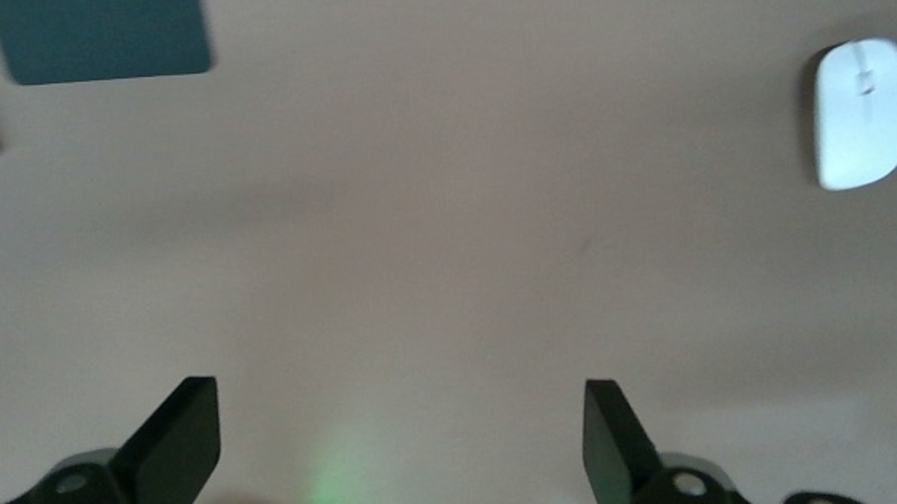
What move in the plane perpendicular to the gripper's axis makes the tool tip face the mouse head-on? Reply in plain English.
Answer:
The offset is 30.4 cm right and 8.3 cm up.
